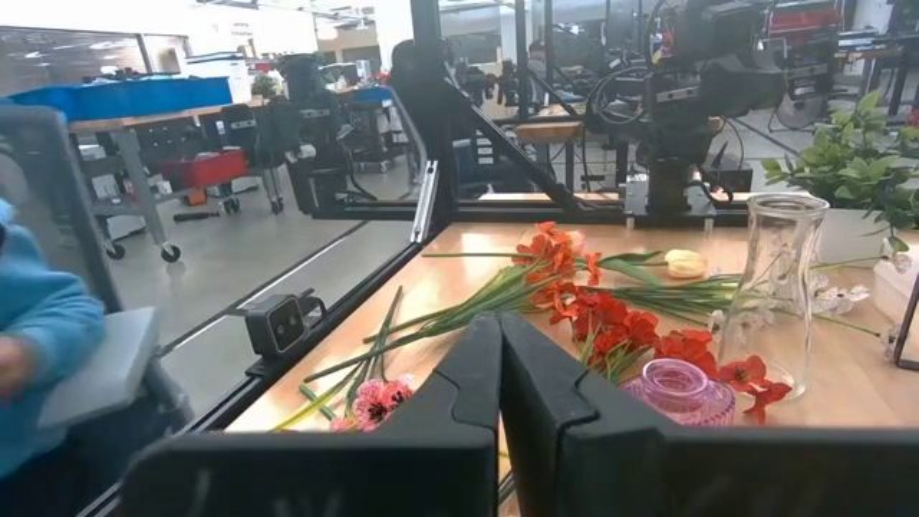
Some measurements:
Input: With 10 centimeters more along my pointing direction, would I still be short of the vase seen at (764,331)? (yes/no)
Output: yes
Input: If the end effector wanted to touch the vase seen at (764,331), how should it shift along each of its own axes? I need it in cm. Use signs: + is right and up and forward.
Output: [+21.5, -11.5, +20.3]
